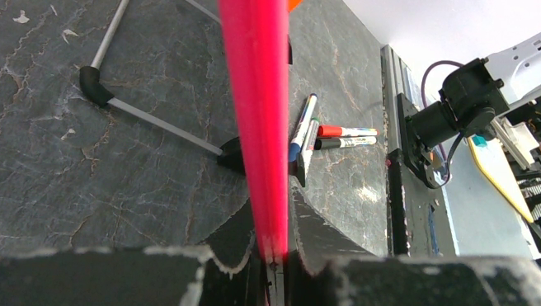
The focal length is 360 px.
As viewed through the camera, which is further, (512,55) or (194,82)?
(512,55)

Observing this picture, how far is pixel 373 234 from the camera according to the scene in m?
0.361

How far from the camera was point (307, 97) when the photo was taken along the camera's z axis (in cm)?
40.4

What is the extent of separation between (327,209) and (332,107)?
15.8 cm

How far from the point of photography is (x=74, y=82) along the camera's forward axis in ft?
0.692

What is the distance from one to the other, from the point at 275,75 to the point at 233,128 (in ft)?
0.796

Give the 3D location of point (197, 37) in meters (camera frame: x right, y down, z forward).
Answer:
(-0.064, -0.102, 0.314)

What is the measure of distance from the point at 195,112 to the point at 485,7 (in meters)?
0.738

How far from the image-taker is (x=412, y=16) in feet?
2.494

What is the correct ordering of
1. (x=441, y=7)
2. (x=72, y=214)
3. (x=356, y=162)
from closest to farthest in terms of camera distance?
(x=72, y=214), (x=356, y=162), (x=441, y=7)

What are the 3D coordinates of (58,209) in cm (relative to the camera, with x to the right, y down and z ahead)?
(-10.1, 2.7, 17.4)

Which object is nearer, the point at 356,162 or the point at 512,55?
the point at 356,162

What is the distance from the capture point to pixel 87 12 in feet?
0.793

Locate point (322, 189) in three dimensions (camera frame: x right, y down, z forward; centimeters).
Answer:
(4.9, 3.4, 33.6)

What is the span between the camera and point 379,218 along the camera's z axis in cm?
38.6

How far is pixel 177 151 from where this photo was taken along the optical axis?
24.0cm

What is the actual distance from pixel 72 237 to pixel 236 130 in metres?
0.148

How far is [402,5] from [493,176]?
1.507ft

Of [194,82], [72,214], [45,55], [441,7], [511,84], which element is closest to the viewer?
[72,214]

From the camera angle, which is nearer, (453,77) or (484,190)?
(453,77)

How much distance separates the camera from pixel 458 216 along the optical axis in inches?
22.11

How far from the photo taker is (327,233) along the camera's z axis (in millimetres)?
94

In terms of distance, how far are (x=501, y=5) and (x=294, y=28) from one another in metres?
0.531
